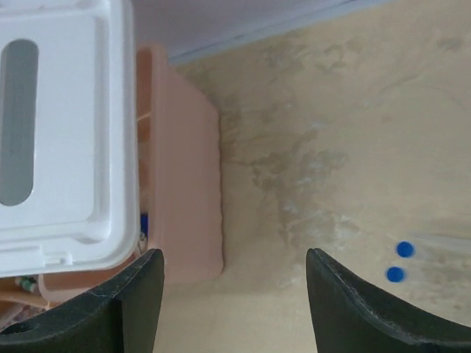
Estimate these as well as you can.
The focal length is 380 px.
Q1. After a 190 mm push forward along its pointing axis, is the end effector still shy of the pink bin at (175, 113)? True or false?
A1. true

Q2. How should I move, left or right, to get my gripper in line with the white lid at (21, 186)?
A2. left

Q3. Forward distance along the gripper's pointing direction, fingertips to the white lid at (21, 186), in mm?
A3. The white lid at (21, 186) is 148 mm ahead.

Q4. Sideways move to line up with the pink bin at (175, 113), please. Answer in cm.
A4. Estimate: 6.9 cm to the left.

